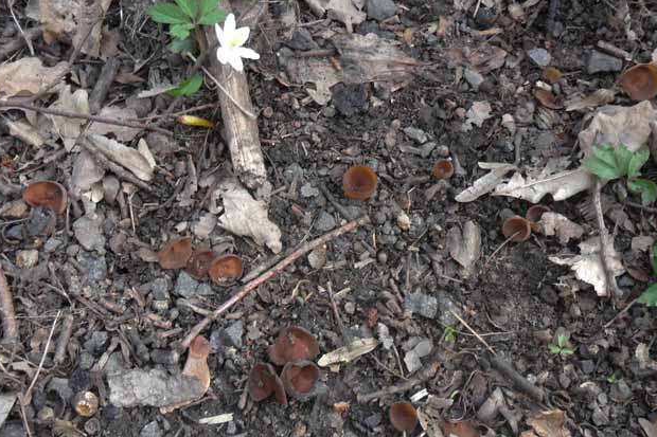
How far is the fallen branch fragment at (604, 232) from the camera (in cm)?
50.2
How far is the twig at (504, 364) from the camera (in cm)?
50.7
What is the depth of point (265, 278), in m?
0.488
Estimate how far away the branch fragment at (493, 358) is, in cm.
50.7
